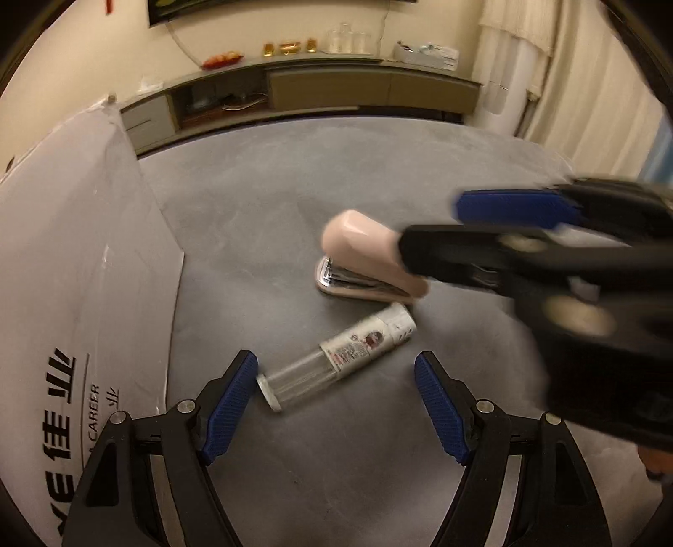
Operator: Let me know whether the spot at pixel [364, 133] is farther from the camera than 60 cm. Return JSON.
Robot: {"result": false}
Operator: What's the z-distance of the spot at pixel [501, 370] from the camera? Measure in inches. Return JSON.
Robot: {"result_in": 4.7}
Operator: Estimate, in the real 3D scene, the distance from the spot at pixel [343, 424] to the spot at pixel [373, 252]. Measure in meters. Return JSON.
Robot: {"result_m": 0.080}
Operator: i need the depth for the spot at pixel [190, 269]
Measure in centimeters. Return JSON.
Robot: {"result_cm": 15.4}
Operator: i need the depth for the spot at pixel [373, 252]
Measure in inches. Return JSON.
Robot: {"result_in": 4.5}
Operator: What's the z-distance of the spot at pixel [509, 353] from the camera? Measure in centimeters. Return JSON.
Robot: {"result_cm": 12.5}
